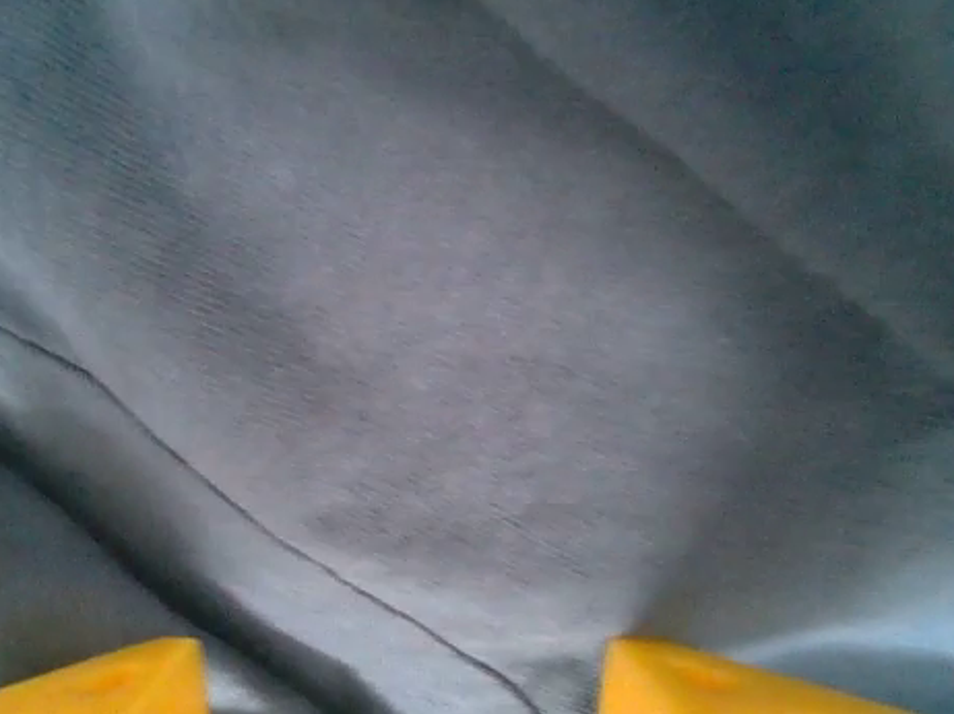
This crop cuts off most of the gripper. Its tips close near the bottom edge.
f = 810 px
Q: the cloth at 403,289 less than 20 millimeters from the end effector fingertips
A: No
